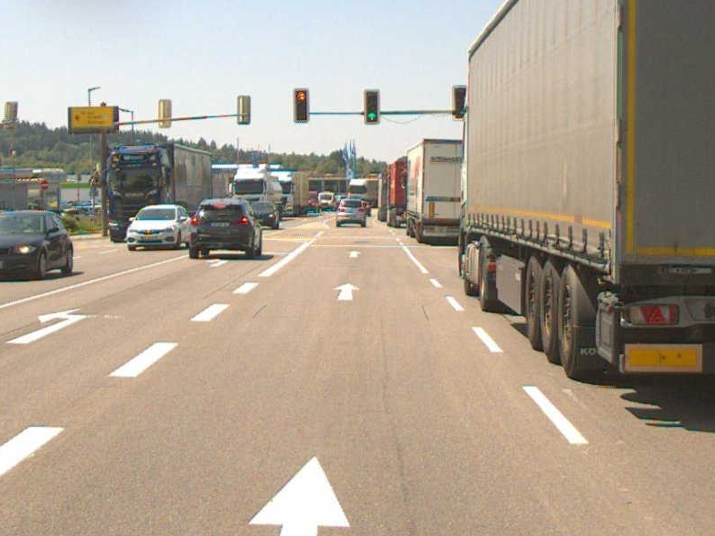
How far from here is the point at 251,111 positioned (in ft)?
231

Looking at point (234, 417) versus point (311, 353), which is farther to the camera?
point (311, 353)

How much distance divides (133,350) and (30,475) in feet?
22.6

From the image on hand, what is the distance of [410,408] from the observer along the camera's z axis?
11.3 meters

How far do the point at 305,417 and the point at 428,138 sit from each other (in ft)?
148

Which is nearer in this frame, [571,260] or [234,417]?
[234,417]

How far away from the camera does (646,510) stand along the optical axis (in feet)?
24.8

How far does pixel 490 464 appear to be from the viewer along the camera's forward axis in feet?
28.9

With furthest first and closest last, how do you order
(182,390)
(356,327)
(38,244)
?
(38,244) → (356,327) → (182,390)

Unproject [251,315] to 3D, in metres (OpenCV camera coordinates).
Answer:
(-1.46, 0.62, 19.91)

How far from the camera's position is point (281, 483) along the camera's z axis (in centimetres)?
815

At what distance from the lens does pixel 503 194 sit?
62.2 feet

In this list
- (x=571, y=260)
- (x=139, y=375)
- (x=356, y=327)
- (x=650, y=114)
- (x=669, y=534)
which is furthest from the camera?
(x=356, y=327)

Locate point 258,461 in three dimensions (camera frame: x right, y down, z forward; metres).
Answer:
(-0.60, 1.11, 8.79)

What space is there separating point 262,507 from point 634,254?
3878mm

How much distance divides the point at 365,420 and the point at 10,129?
62.9m

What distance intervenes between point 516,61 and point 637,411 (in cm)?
740

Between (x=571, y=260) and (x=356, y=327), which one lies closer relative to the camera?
(x=571, y=260)

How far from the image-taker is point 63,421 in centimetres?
1018

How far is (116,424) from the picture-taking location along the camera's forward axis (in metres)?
10.1

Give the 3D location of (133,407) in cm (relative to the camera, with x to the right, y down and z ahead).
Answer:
(-172, 102, 1116)

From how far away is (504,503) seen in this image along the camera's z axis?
25.1 ft

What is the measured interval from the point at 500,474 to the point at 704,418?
2737mm
